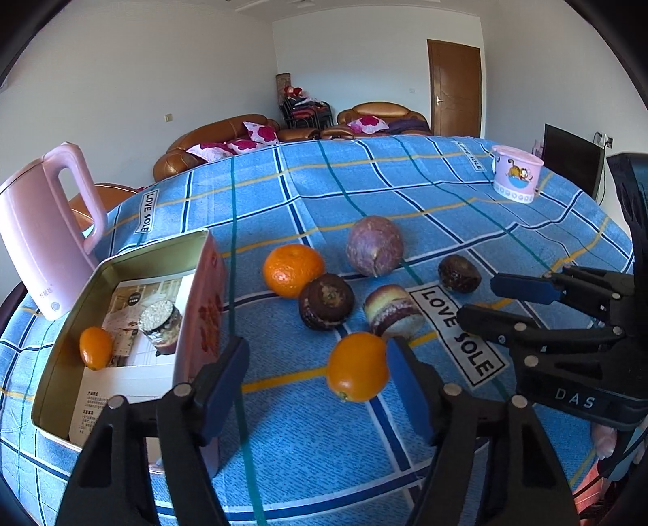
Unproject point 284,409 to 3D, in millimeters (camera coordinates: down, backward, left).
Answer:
(76, -126, 18)

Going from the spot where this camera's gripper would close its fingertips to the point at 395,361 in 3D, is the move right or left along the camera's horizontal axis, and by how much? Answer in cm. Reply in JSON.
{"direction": "right", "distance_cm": 3.4}

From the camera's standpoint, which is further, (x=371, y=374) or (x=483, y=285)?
(x=483, y=285)

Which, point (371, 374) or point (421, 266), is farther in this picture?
point (421, 266)

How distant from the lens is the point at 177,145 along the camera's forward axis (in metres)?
1.984

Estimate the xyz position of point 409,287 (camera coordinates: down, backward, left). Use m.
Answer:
(0.009, -0.190, -0.075)

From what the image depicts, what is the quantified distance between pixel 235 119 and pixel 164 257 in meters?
3.165

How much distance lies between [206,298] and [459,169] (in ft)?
1.543

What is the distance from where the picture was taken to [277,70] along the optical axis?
10.574ft

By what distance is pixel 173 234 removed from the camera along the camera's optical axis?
30.7 centimetres

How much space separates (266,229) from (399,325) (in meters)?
0.204

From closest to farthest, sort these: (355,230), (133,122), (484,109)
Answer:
(355,230) < (133,122) < (484,109)

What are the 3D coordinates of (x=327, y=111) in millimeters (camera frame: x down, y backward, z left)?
(-2700, -3411, -178)

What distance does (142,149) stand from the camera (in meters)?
1.736

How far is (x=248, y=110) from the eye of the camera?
9.672ft

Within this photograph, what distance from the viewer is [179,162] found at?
6.138ft

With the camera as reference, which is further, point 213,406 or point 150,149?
point 150,149

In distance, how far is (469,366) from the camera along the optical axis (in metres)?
0.131

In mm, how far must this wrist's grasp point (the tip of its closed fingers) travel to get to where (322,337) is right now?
34

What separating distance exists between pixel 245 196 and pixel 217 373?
311 millimetres

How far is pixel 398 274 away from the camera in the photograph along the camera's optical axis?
205 mm

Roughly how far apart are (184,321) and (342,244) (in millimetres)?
165

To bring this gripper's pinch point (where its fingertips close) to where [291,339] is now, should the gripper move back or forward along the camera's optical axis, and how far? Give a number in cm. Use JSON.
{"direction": "forward", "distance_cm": 3.4}

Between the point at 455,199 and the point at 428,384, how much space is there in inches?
12.41

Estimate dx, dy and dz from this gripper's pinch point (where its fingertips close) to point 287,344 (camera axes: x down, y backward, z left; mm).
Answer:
(11, -31, 20)

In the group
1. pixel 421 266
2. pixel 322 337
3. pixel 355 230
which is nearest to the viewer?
pixel 322 337

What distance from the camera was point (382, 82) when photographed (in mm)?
2985
